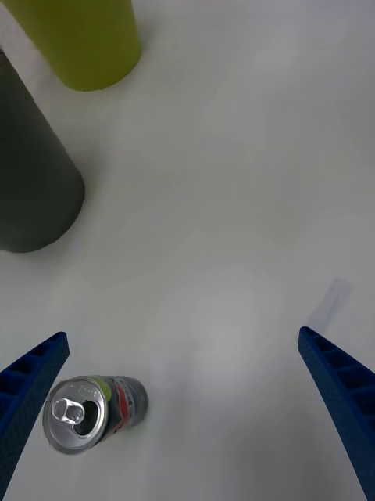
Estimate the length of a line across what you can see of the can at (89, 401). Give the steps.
Physical span ≈ 4.9 cm
Endpoints: (78, 377), (107, 437)
Span in pixels = √((107 - 78)² + (437 - 377)²) = 67 px
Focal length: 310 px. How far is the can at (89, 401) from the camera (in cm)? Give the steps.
Distance = focal length × physical span / span in pixels = 310 × 4.9 / 67 = 22.7 cm
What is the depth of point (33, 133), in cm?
31.1
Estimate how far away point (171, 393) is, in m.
0.32
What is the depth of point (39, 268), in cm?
39.9
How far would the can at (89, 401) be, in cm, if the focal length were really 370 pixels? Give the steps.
Distance = focal length × physical span / span in pixels = 370 × 4.9 / 67 = 27.1 cm
